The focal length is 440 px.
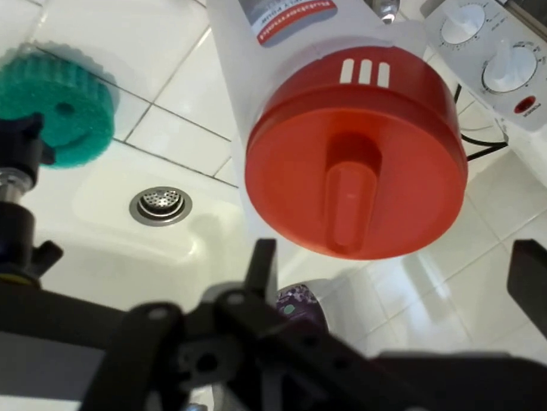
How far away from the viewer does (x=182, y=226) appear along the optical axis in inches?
35.42

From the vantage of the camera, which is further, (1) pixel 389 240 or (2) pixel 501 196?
(2) pixel 501 196

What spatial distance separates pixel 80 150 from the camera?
1.387ft

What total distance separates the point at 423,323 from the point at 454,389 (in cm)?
64.0

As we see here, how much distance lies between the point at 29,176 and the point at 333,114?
6.60 inches

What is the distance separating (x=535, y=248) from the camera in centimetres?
13.8

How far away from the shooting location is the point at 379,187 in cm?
22.5

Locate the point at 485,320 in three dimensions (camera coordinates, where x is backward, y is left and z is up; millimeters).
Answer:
(-598, -302, -164)

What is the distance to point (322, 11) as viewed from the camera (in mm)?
245

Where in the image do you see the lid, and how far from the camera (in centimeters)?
(300,180), 23.3 centimeters

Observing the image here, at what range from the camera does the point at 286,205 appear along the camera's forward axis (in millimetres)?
249

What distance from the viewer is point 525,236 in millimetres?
587

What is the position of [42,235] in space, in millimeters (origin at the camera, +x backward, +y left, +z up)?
(-822, 409, -53)

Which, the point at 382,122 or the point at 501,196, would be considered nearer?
the point at 382,122

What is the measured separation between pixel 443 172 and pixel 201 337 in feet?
0.49

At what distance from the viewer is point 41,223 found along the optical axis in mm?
806

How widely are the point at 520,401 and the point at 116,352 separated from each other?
0.270 feet

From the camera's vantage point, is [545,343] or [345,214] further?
[545,343]
